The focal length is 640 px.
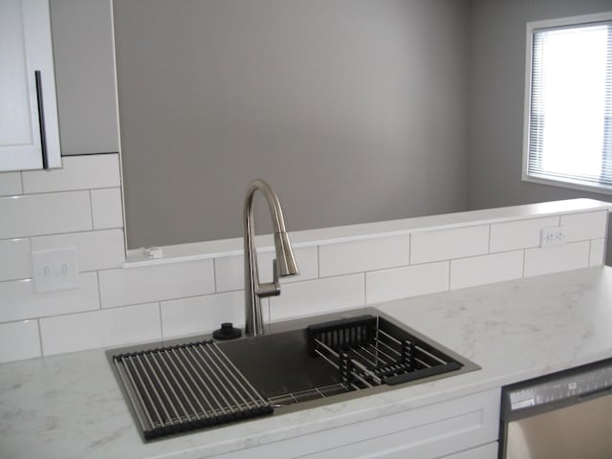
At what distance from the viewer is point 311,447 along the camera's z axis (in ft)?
4.30

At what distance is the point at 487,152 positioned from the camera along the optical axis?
6.04m

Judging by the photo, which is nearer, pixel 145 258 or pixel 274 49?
pixel 145 258

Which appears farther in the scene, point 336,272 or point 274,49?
point 274,49

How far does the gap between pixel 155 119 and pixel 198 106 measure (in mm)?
345

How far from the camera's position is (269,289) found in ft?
5.37

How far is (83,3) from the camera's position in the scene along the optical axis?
1487 millimetres

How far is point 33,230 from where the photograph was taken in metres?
1.56

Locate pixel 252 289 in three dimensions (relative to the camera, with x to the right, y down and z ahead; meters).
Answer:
(-0.14, 0.16, 1.68)

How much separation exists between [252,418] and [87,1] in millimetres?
1017

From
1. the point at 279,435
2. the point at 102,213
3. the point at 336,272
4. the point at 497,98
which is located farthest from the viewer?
the point at 497,98

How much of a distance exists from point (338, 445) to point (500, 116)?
5.04 meters

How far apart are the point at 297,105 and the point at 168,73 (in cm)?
109

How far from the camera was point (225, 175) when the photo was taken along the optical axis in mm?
5074

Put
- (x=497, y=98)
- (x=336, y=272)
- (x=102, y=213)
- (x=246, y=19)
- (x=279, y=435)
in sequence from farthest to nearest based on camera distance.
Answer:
(x=497, y=98) → (x=246, y=19) → (x=336, y=272) → (x=102, y=213) → (x=279, y=435)

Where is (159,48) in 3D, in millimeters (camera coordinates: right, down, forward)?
(-1079, -1333, 4711)

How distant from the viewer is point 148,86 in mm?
4734

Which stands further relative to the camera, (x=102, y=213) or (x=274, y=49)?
(x=274, y=49)

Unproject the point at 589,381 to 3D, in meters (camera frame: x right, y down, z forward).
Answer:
(0.71, 0.38, 1.61)

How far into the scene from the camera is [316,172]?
544 centimetres

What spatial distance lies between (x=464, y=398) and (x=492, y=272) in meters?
0.79

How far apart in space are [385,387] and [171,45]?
392 cm

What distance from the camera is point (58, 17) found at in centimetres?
147
